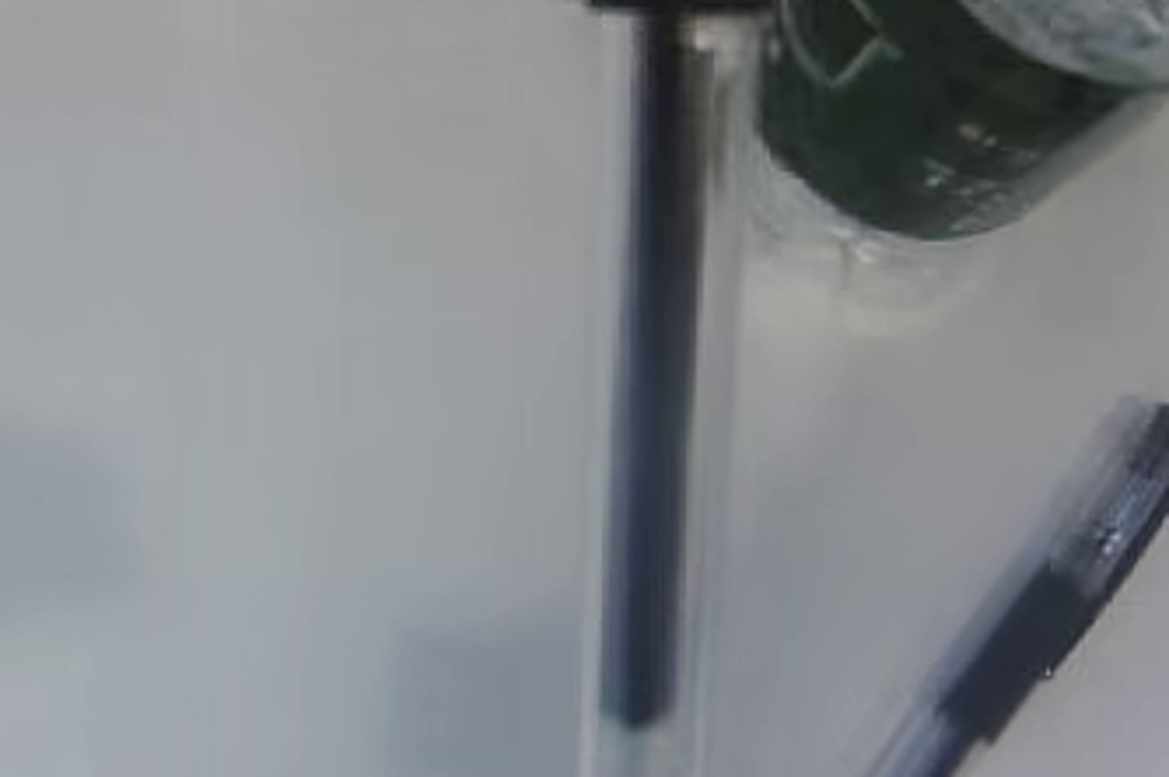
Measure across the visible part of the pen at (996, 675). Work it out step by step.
Physical size: about 1.4 cm
Opposite edges: (956, 648), (1028, 697)
Size in pixels = sqrt((1028 - 956)^2 + (697 - 648)^2) = 87 px
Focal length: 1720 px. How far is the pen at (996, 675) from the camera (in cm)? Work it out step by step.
Depth = focal length * physical size / size in pixels = 1720 * 1.4 / 87 = 27.7 cm
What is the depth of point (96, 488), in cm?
25.3
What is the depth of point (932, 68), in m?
0.22
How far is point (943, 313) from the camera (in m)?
0.29
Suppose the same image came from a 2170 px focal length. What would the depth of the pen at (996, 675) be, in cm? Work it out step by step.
Depth = focal length * physical size / size in pixels = 2170 * 1.4 / 87 = 34.9 cm
